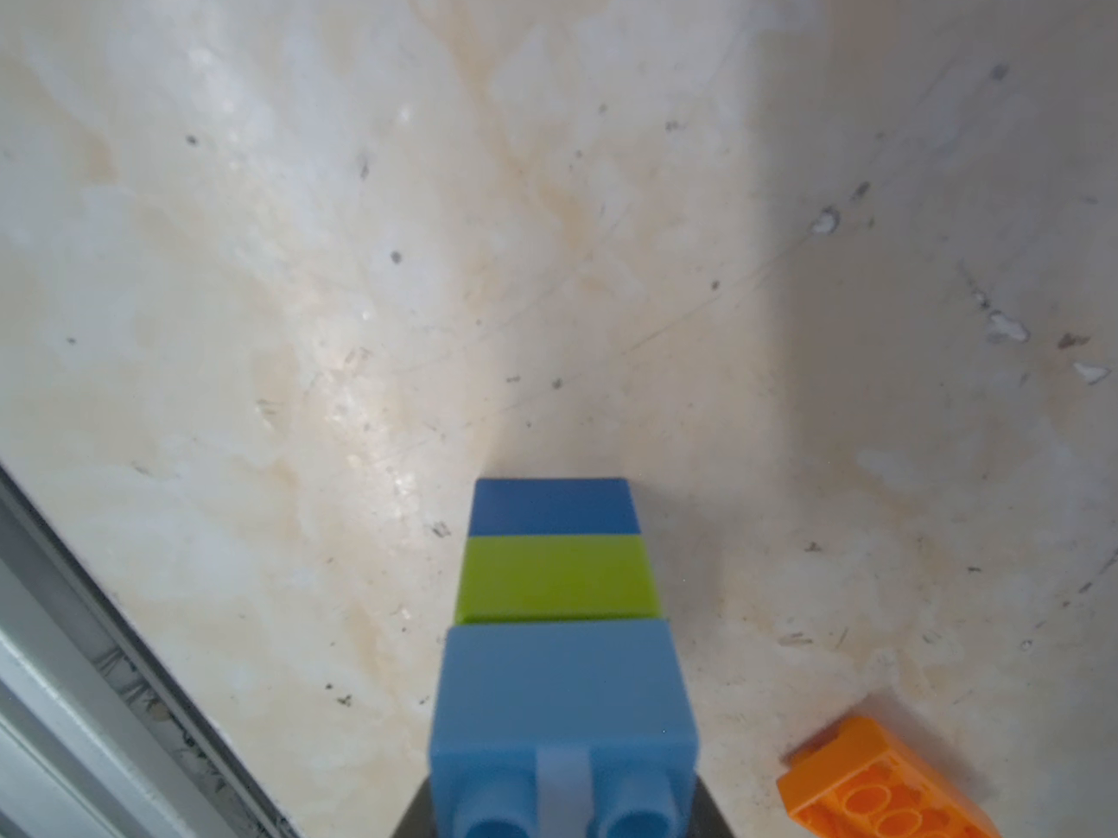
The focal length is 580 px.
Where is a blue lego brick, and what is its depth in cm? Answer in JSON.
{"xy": [563, 748], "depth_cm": 6.6}
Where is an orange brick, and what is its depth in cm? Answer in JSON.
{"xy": [863, 791], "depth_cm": 15.3}
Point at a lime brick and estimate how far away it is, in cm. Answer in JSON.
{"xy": [546, 575], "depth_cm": 9.1}
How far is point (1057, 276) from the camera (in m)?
0.100
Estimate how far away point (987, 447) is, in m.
0.115
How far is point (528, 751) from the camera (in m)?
0.066
